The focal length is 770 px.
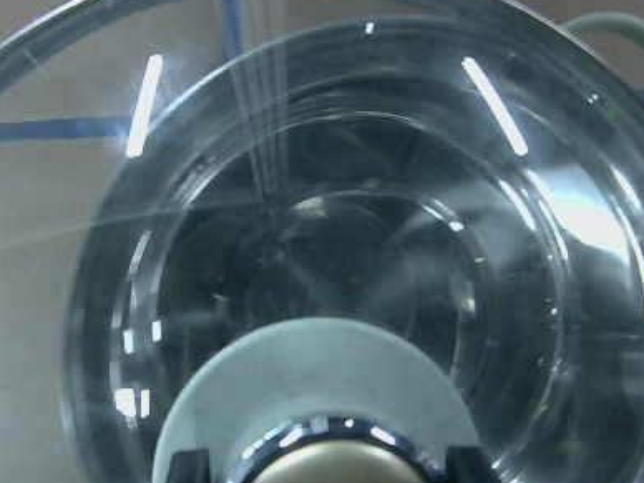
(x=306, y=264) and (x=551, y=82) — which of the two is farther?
(x=306, y=264)

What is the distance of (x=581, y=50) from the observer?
196 mm

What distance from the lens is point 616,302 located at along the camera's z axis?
22.1 cm

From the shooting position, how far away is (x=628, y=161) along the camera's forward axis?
0.677 feet

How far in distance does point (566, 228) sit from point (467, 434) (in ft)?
0.25

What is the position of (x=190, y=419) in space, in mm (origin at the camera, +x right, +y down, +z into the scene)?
(-29, 39, 169)

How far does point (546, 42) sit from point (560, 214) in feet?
0.16

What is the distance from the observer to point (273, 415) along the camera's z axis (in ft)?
0.53

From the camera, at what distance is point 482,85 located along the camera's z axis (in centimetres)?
20.4

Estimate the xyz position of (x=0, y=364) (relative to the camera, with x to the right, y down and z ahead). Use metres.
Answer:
(-0.138, 0.053, 0.323)

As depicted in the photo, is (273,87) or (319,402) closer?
(319,402)

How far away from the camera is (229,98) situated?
7.99 inches

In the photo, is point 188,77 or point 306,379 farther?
point 188,77

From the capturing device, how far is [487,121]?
210 mm

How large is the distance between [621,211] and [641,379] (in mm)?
49

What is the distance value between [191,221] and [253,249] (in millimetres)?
21

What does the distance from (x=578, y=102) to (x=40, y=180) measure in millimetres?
232

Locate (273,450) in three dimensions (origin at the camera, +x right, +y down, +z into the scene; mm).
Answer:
(-9, 39, 146)

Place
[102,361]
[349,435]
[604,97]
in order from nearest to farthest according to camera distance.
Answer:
1. [349,435]
2. [604,97]
3. [102,361]

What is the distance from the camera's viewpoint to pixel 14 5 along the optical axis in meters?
0.37

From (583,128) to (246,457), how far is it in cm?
12.3

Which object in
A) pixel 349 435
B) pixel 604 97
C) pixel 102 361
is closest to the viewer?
pixel 349 435

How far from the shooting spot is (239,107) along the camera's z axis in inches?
8.06
